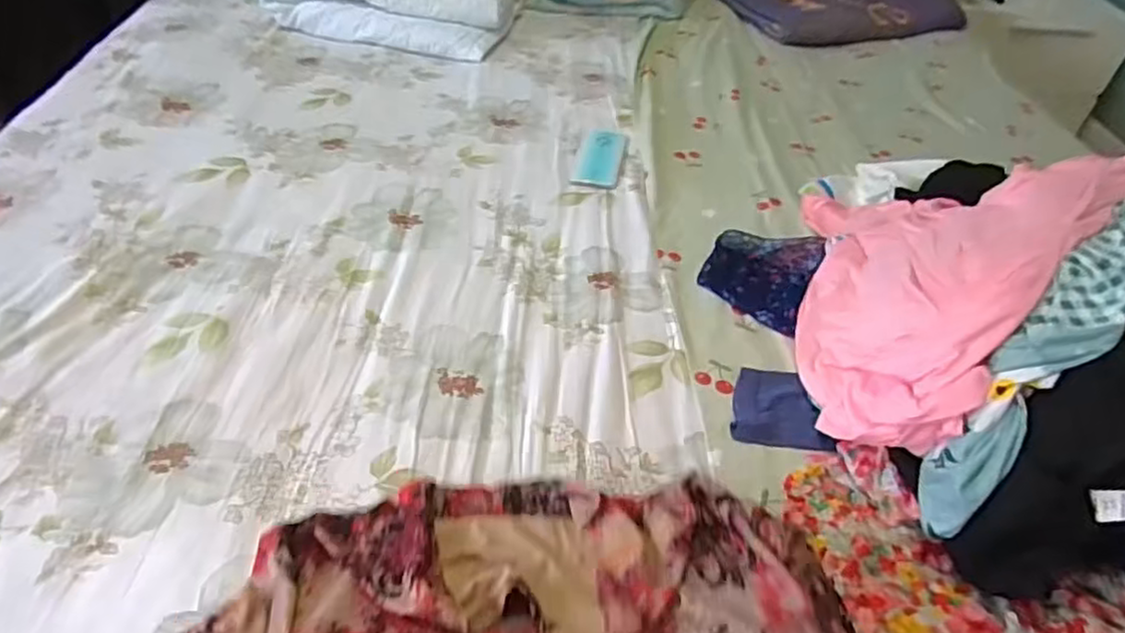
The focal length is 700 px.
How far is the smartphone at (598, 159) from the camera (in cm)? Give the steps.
Edges: (608, 129), (593, 188)
Physical size across the view ≈ 9.6 cm
Apparent size = sqrt((608 - 593)^2 + (188 - 129)^2) = 61 px
Depth = focal length * physical size / apparent size = 700 * 9.6 / 61 = 110.2 cm
